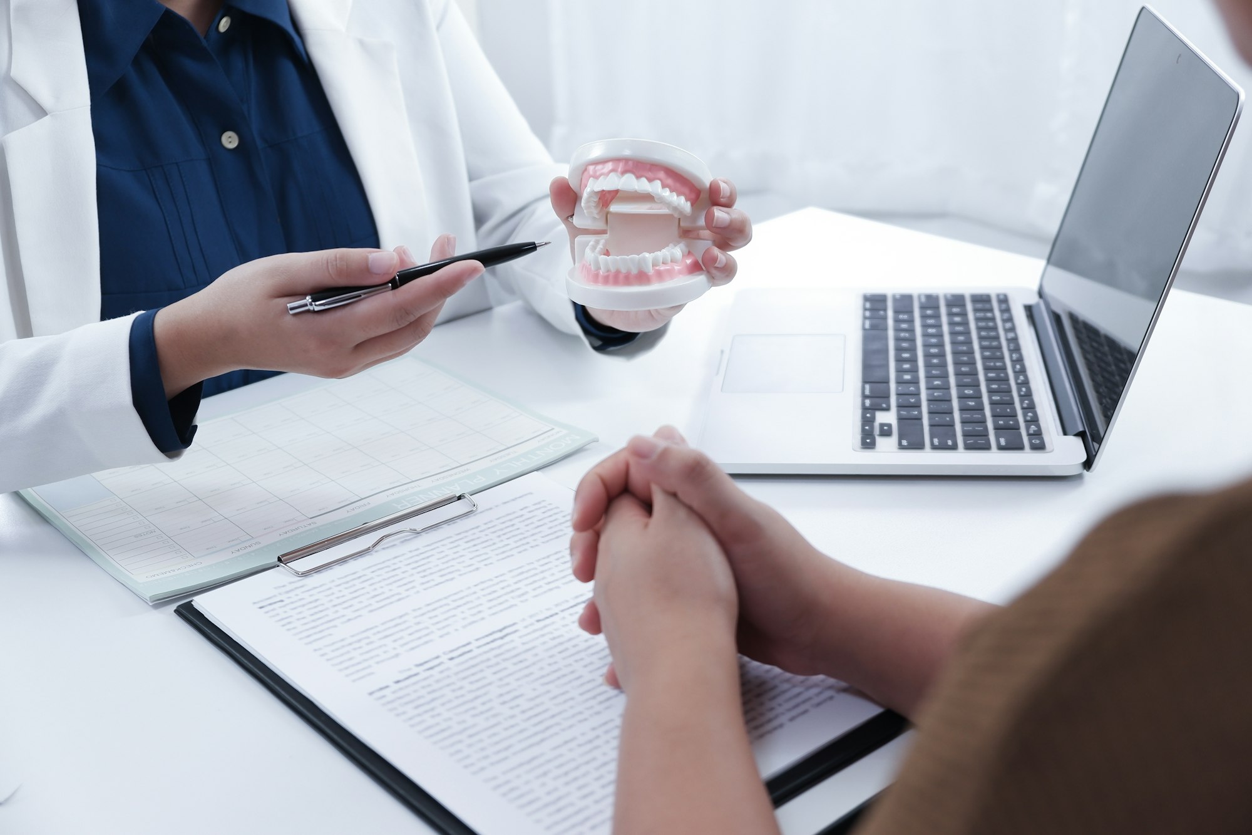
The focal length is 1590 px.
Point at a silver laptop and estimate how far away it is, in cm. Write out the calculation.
Position in the image: (993, 335)
Edges: (730, 470), (1241, 109)
Apparent size = √((1241 - 730)² + (470 - 109)²) = 626 px
True size ≈ 32.4 cm
Distance from the camera = focal length × true size / apparent size = 1590 × 32.4 / 626 = 82.3 cm
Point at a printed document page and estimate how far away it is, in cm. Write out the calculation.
Position in the image: (486, 664)
Edges: (205, 594), (821, 745)
Apparent size = √((821 - 205)² + (745 - 594)²) = 634 px
True size ≈ 25.6 cm
Distance from the camera = focal length × true size / apparent size = 1590 × 25.6 / 634 = 64.2 cm
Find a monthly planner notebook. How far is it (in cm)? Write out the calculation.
Position in the image: (297, 471)
Edges: (61, 532), (592, 436)
Apparent size = √((592 - 61)² + (532 - 436)²) = 540 px
True size ≈ 26.8 cm
Distance from the camera = focal length × true size / apparent size = 1590 × 26.8 / 540 = 78.9 cm
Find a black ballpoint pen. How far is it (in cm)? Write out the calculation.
Position in the image: (409, 276)
Edges: (287, 309), (549, 241)
Apparent size = √((549 - 287)² + (309 - 241)²) = 271 px
True size ≈ 13.0 cm
Distance from the camera = focal length × true size / apparent size = 1590 × 13.0 / 271 = 76.3 cm
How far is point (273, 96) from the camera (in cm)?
97.5
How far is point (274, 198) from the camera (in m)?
0.979
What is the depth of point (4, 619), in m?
0.693
